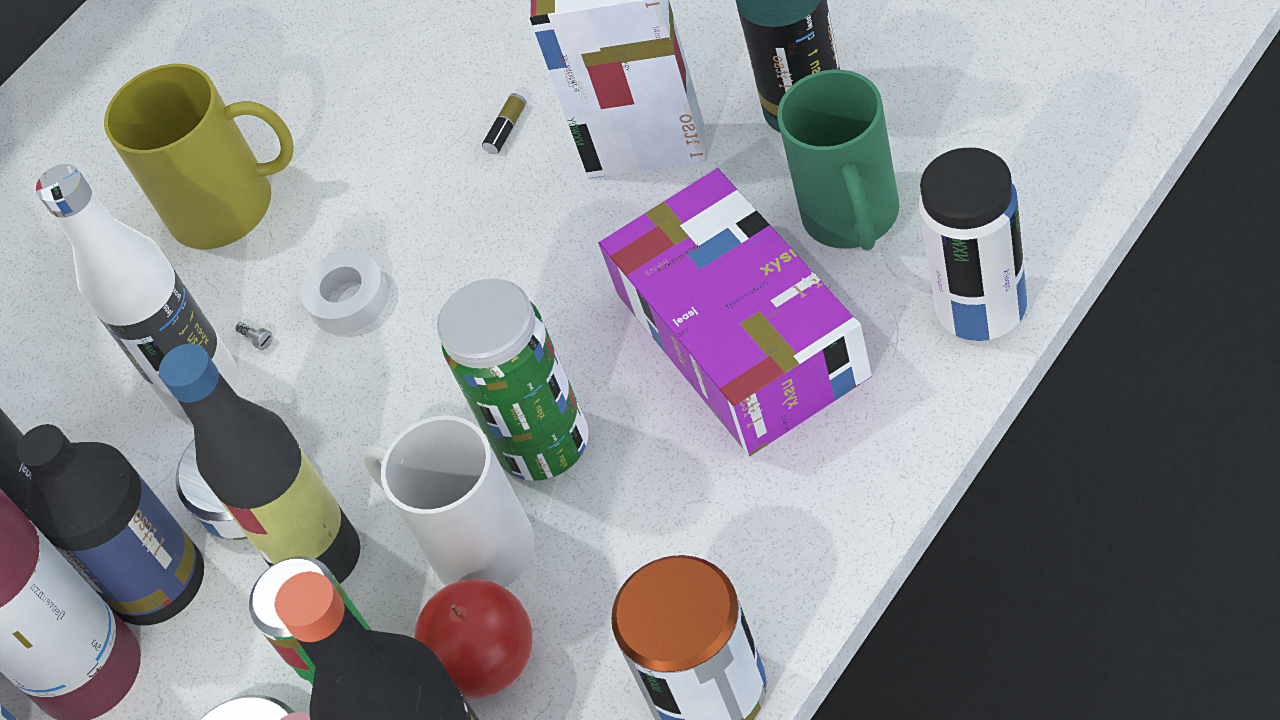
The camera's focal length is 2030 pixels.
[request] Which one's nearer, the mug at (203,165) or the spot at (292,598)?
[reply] the spot at (292,598)
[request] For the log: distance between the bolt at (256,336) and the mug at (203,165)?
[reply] about 0.4 ft
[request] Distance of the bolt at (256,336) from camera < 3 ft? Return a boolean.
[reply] false
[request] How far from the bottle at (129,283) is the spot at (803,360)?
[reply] about 1.5 ft
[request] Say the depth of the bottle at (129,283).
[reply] about 4.4 ft
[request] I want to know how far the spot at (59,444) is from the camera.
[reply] about 4.0 ft
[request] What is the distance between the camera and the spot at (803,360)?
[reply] about 4.2 ft
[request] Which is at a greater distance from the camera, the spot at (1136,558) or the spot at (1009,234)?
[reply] the spot at (1136,558)
